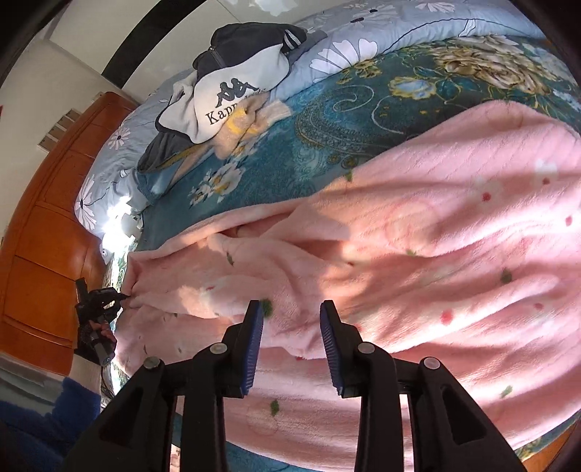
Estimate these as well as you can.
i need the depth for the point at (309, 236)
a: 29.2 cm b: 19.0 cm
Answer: b
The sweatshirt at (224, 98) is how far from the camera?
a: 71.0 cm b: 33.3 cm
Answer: b
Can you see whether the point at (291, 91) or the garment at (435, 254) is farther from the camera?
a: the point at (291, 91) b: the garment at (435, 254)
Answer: a
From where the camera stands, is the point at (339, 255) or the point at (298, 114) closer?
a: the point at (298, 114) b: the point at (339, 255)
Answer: b
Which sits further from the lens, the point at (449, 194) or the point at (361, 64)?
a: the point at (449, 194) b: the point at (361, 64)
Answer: b
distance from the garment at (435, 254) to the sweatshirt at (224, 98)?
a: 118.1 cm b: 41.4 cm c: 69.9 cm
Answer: b
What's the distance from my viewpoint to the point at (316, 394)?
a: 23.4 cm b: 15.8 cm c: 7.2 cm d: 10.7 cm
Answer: b
